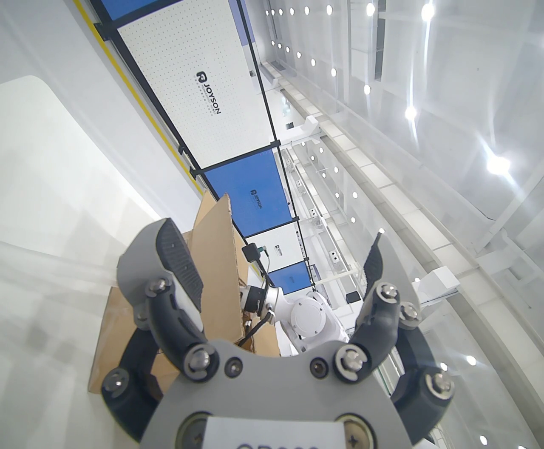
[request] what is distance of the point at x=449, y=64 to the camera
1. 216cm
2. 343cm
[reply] 2
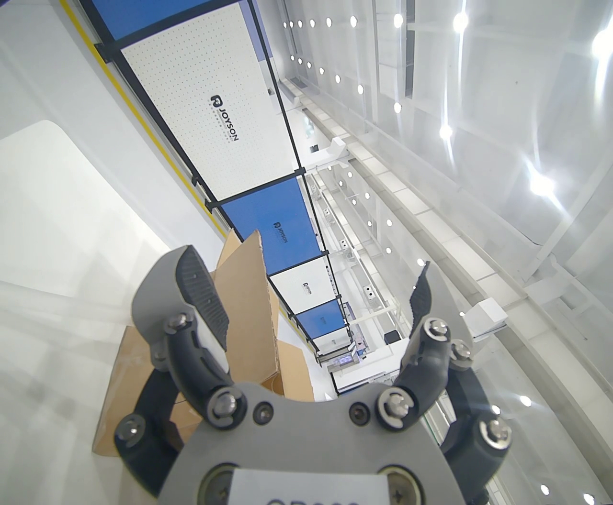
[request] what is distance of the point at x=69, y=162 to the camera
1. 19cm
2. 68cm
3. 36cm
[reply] 3
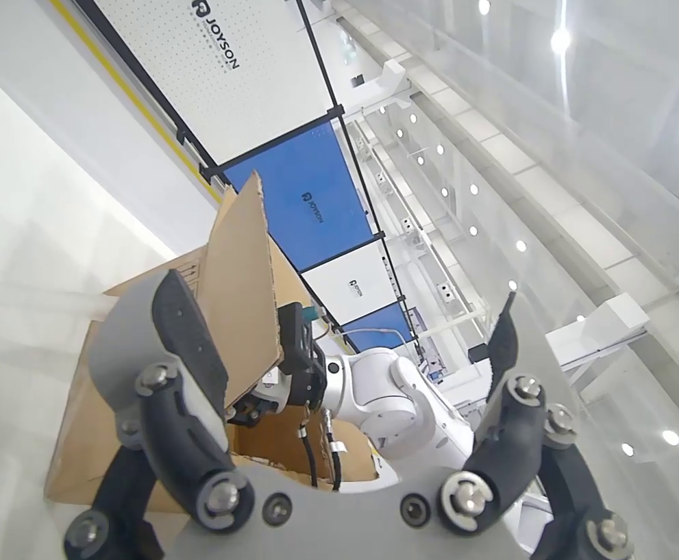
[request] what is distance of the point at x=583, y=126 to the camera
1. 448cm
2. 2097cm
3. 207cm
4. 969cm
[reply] 1
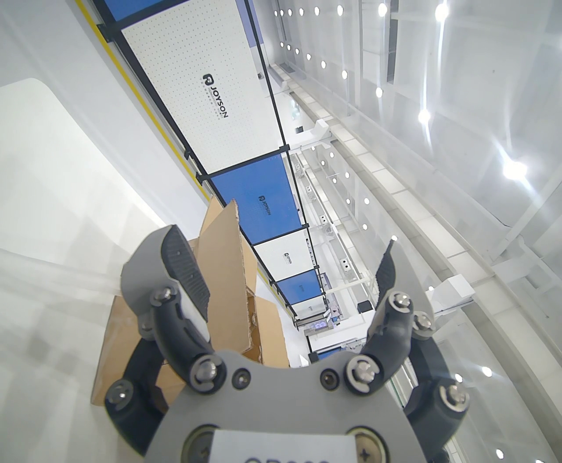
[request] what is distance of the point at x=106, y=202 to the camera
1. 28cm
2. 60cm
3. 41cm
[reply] 3
